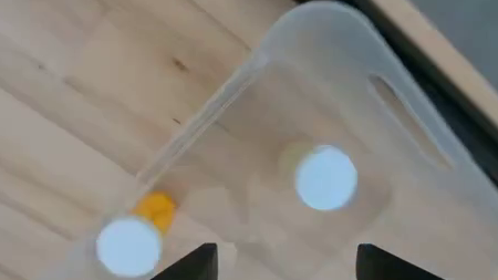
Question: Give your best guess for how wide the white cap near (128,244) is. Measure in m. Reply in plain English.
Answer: To fit around the white cap near (128,244), the fingers should spread 0.027 m.

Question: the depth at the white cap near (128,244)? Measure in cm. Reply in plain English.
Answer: Looking through the camera, the white cap near (128,244) is about 15.3 cm away.

